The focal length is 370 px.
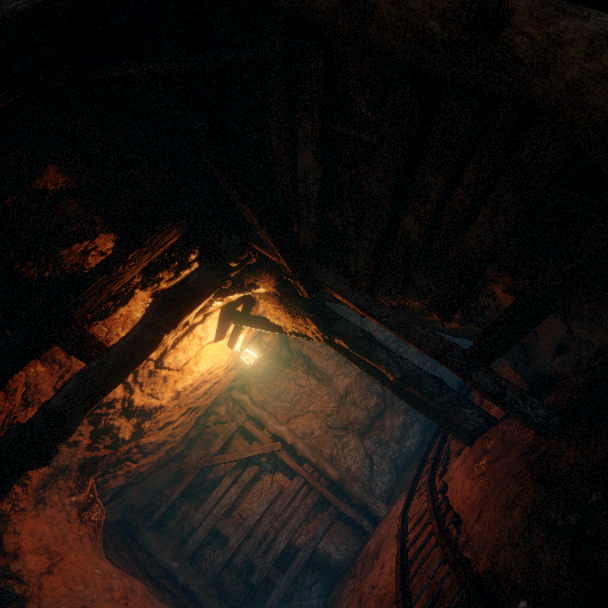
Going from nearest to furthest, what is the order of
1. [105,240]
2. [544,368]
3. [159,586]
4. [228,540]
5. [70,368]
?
[105,240] < [544,368] < [70,368] < [159,586] < [228,540]

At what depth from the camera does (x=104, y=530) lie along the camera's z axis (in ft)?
23.3

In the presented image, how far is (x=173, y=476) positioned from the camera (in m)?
8.91

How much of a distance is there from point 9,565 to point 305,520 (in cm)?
580

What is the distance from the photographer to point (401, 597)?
11.3ft

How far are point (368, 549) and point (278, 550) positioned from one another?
2.38m

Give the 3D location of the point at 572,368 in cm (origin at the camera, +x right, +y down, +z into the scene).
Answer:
(287, 69, 377)

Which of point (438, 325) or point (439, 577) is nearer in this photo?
point (439, 577)

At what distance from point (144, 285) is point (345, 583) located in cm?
652

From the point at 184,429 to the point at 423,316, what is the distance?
19.5ft

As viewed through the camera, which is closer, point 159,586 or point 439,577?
point 439,577

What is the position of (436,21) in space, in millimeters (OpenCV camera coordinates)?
(531, -1129, 1518)

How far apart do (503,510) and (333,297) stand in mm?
3074

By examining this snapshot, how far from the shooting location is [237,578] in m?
7.67

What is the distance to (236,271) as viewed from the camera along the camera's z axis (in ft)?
14.8

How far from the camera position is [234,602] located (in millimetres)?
7521

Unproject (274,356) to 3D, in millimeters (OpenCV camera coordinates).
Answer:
(-740, 1350, 9353)

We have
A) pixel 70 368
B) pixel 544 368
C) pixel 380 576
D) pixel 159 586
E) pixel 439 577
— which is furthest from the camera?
pixel 159 586

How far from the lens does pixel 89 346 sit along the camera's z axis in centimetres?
374

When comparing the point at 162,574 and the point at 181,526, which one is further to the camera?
the point at 181,526

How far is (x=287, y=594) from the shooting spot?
7290mm

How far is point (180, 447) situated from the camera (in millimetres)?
8250

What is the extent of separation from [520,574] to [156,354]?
16.7 feet
